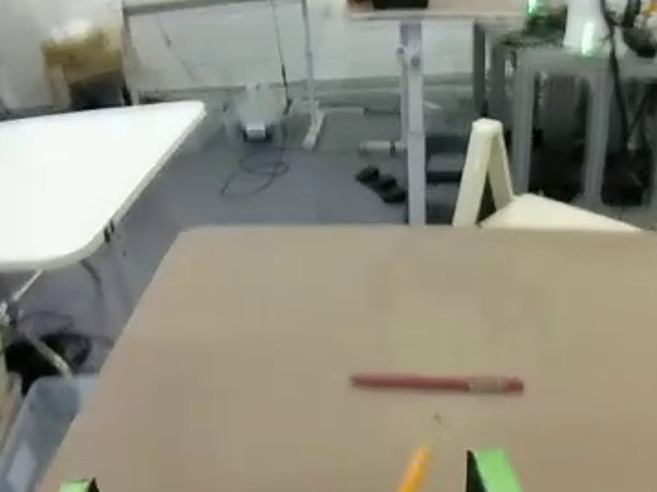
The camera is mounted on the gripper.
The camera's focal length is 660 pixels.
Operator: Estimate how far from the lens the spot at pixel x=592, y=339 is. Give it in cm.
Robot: 56.3 cm
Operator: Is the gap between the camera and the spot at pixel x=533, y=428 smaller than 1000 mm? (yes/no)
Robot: yes
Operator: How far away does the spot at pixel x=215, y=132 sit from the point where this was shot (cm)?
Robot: 366.8 cm
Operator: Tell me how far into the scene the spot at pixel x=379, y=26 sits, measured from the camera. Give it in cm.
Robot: 385.8 cm
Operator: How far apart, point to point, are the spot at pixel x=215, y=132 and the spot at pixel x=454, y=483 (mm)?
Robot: 3408 mm
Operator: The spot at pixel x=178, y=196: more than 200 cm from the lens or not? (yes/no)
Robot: yes
